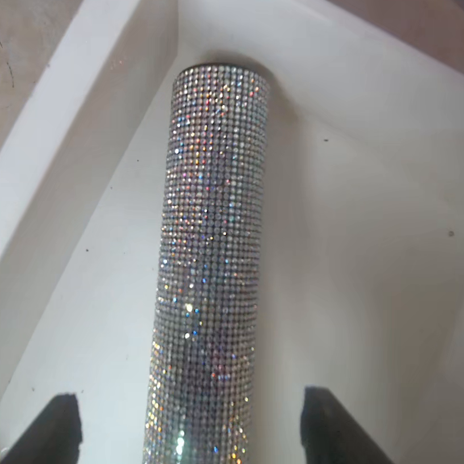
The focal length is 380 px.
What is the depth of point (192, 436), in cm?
13.8
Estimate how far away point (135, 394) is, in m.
0.167
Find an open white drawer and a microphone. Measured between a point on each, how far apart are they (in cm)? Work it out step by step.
Open white drawer: at (51, 138), depth ≈ 11.1 cm
Microphone: at (207, 257), depth ≈ 14.5 cm
Gap across the image ≈ 5.9 cm
Depth gap = 14.5 − 11.1 = 3.4 cm
Distance = √(gap across the image² + depth gap²) = √(5.9² + 3.4²) = 6.8 cm
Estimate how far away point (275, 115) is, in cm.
17.2
